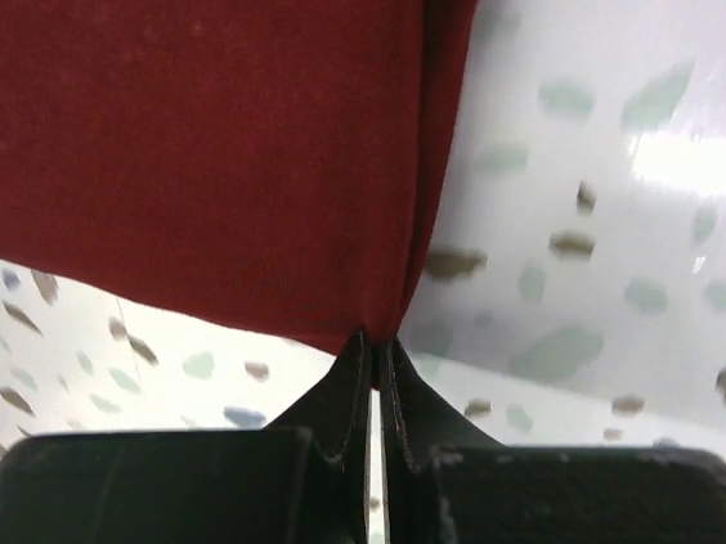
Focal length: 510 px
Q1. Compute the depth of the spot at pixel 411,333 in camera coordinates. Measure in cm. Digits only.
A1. 15.2

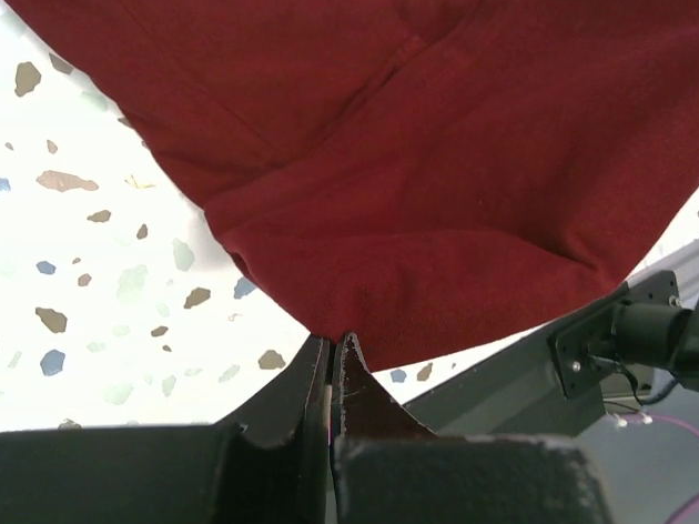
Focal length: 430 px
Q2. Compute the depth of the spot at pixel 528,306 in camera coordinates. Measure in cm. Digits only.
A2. 15.6

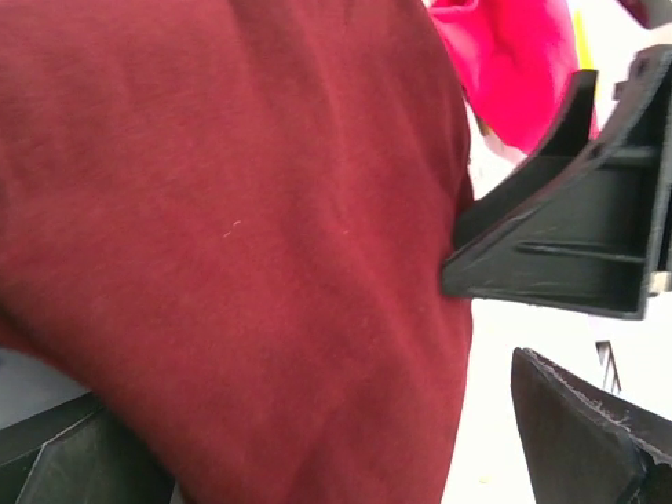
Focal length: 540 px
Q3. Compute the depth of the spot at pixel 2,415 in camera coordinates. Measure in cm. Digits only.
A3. 11.8

